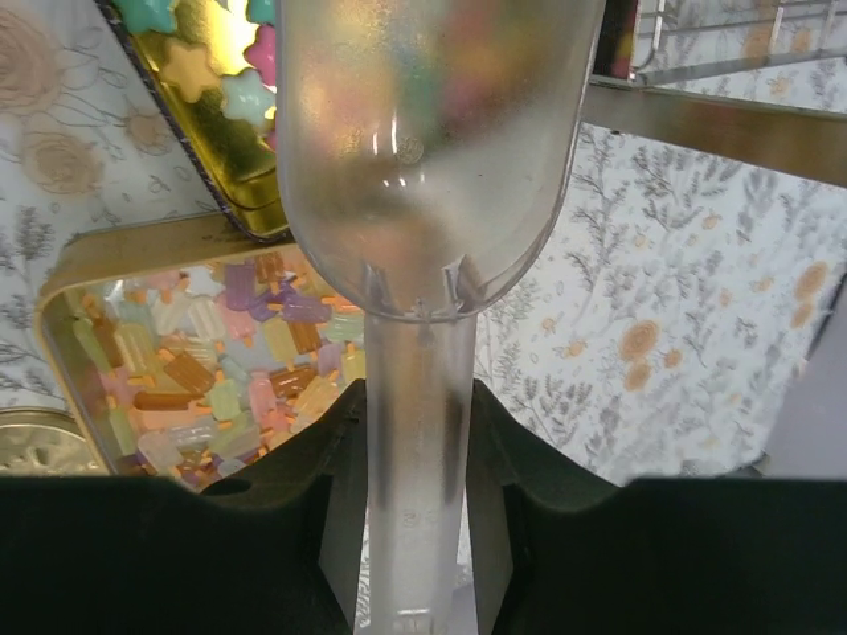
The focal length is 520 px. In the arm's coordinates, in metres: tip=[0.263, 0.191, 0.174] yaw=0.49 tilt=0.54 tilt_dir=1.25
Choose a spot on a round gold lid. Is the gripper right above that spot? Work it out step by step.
Round gold lid: pixel (43, 443)
Going straight down, the gripper lands at: (303, 225)
Error right in the image ≈ -0.150 m
Error up in the image ≈ -0.097 m
Image right, in the arm's axes = (cos(yaw), sin(yaw)) = (cos(0.49), sin(0.49)) = (0.882, 0.471)
Image up, in the arm's axes = (-sin(yaw), cos(yaw)) = (-0.471, 0.882)
Move = error right × image right + error up × image up = -0.150 × (0.882, 0.471) + (-0.097) × (-0.471, 0.882) = (-0.087, -0.156) m
New position = tip + move = (0.263, 0.191) + (-0.087, -0.156) = (0.176, 0.035) m
Distance to move = √((-0.087)² + (-0.156)²) = 0.179 m
Lined up (within 0.02 m)? 0.179 ≥ 0.02, so no
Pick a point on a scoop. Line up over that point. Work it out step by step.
Scoop: pixel (430, 111)
Going straight down, the gripper lands at: (303, 225)
Error right in the image ≈ -0.006 m (measured in the arm's xy plane; from this camera angle, the point appears right of the landing spot)
Error up in the image ≈ 0.077 m
Image right, in the arm's axes = (cos(yaw), sin(yaw)) = (cos(0.49), sin(0.49)) = (0.882, 0.471)
Image up, in the arm's axes = (-sin(yaw), cos(yaw)) = (-0.471, 0.882)
Move = error right × image right + error up × image up = -0.006 × (0.882, 0.471) + 0.077 × (-0.471, 0.882) = (-0.042, 0.065) m
New position = tip + move = (0.263, 0.191) + (-0.042, 0.065) = (0.221, 0.256) m
Distance to move = √((-0.042)² + 0.065²) = 0.077 m
Lined up before the move (within 0.02 m)? 0.077 ≥ 0.02, so no
